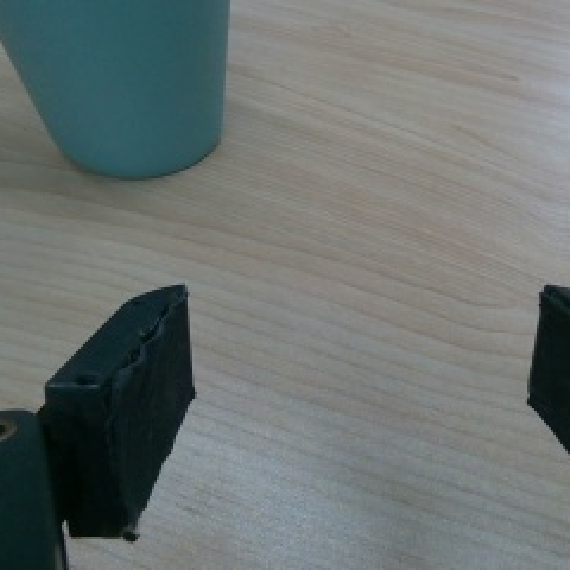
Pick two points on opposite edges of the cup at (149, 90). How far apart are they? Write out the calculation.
True span ≈ 6.7 cm
Endpoints: (27, 90), (224, 90)
Apparent span = 224 - 27 = 197 px
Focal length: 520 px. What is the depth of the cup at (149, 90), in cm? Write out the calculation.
Depth = focal length · true span / apparent span = 520 · 6.7 / 197 = 17.7 cm
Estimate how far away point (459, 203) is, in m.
0.209
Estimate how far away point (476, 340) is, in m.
0.170
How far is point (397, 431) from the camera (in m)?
0.149
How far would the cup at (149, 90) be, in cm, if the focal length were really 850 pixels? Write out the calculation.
Depth = focal length · true span / apparent span = 850 · 6.7 / 197 = 28.9 cm
